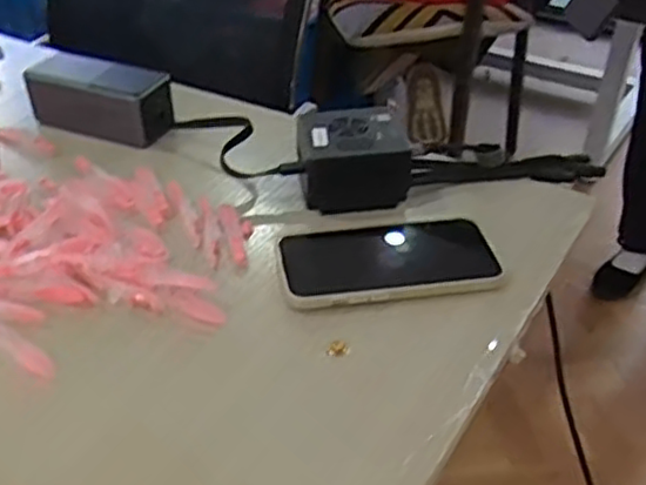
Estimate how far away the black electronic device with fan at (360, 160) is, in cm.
57.2
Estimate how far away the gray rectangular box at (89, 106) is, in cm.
66.3
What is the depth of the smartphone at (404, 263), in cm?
50.9
